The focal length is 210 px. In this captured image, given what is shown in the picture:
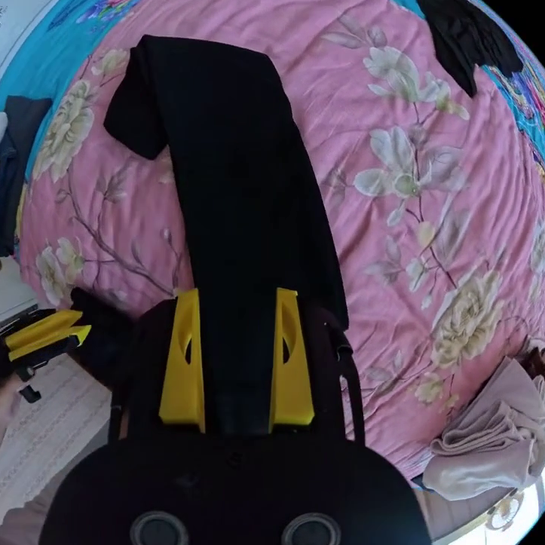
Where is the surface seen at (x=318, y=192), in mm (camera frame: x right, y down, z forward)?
(45, -77, 197)

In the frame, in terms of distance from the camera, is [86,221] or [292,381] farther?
[86,221]

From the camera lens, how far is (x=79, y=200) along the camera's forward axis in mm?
189

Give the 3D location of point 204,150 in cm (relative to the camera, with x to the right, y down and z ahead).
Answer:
(-6.2, -12.2, 18.4)

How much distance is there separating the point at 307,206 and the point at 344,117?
0.342ft

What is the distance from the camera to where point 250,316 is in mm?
222

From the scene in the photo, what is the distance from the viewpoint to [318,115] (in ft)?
0.591

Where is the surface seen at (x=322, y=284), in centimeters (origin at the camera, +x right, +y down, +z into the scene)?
(5.1, 1.2, 21.4)

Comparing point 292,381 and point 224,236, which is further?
point 224,236

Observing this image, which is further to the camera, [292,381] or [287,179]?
[287,179]

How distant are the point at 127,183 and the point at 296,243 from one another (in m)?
0.195

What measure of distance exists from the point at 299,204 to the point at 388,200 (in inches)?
3.82

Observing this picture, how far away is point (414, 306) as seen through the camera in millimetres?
235

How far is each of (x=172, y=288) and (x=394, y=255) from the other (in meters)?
0.249

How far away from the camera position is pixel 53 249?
0.665ft

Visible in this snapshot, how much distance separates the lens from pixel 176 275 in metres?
0.214

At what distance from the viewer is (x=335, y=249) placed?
0.698ft

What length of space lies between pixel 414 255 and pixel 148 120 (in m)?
0.328

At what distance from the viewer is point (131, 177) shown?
188mm

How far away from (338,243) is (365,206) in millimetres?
48

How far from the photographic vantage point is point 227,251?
20.6cm
